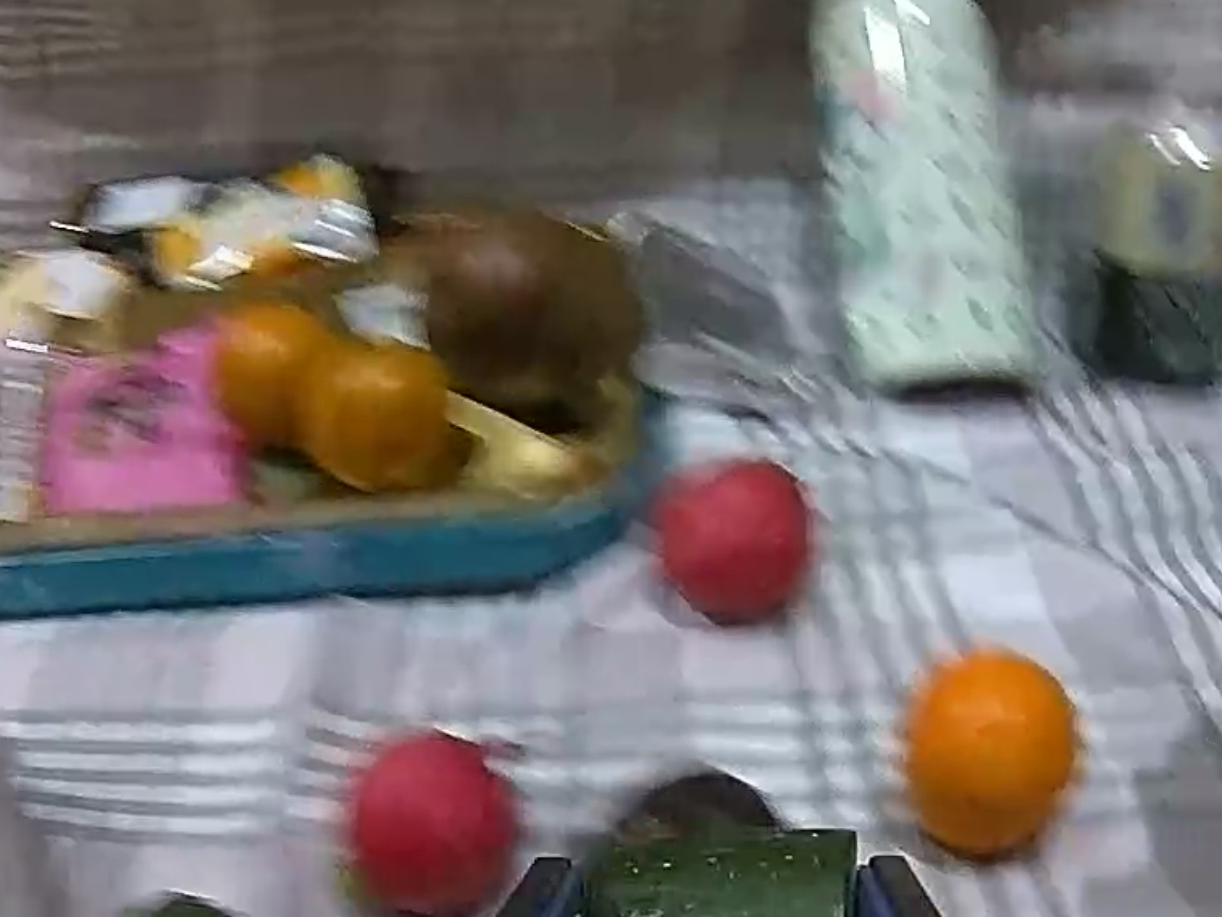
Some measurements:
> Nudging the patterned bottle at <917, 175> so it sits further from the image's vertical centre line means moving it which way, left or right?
right
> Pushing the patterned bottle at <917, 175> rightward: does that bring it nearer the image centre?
no
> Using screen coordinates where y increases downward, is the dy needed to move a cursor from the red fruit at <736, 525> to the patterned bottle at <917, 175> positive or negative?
negative
